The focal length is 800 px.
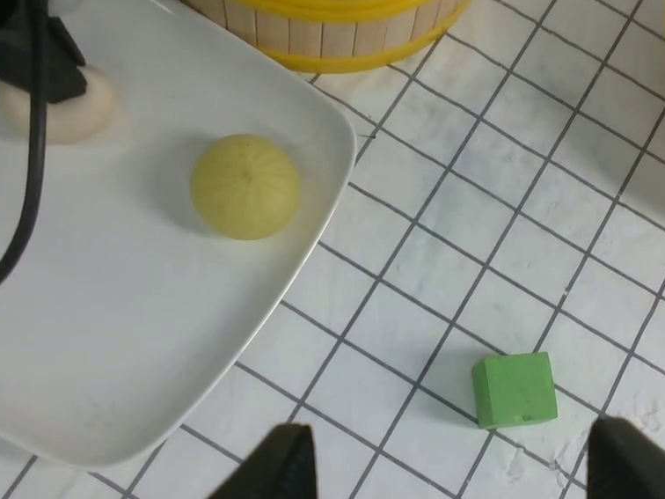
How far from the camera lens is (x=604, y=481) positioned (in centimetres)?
10.3

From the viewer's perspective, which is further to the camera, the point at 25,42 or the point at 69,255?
the point at 69,255

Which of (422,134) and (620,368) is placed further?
(422,134)

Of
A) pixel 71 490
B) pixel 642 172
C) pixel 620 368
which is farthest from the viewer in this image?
pixel 642 172

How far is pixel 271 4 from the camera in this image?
0.436 meters

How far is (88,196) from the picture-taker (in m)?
0.448

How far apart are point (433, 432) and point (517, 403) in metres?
0.053

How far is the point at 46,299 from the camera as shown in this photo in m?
0.429

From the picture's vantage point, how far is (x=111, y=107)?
45.9cm

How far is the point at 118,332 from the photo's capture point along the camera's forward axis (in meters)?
0.426

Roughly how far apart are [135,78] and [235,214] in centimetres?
11.3

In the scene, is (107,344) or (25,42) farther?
(107,344)

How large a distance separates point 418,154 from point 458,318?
0.338 feet

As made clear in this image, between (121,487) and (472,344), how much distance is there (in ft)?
0.640

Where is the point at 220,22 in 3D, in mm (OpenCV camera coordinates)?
(-63, -130, 472)

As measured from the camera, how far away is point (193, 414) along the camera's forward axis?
0.418 metres

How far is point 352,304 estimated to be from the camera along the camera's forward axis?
1.452ft

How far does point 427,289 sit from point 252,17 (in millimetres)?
178

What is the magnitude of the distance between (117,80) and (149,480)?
22.2cm

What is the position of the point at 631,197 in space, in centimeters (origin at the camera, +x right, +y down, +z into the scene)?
(18.2, -3.2, 47.4)

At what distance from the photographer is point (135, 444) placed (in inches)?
15.96

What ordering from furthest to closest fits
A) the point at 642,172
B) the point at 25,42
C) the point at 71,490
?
the point at 642,172 → the point at 71,490 → the point at 25,42

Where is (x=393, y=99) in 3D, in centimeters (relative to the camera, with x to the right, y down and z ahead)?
(3.7, -9.1, 48.8)
